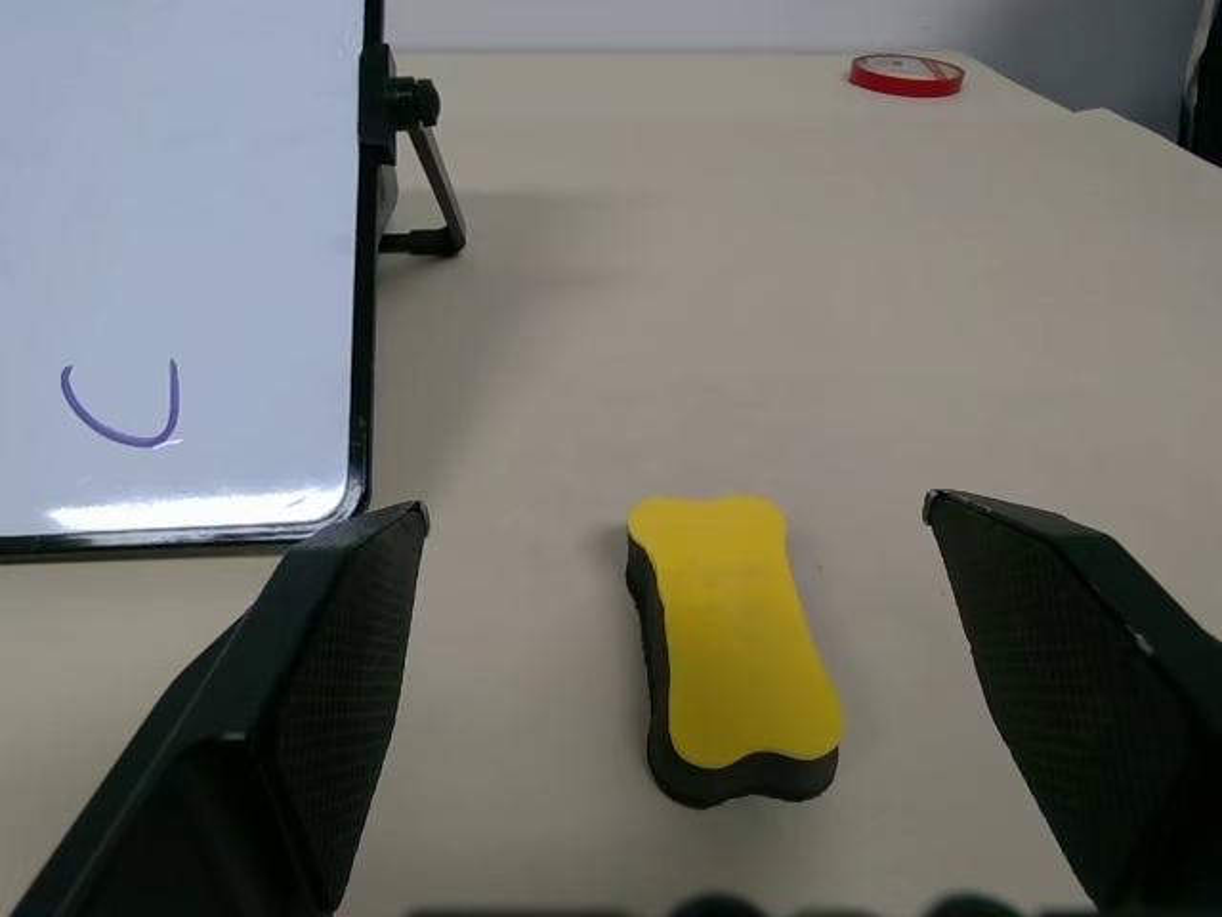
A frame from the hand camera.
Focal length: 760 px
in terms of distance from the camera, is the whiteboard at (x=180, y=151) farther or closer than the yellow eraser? farther
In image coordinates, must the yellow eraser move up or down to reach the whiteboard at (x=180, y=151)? up
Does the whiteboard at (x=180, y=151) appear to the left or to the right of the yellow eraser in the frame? left
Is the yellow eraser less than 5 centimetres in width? yes
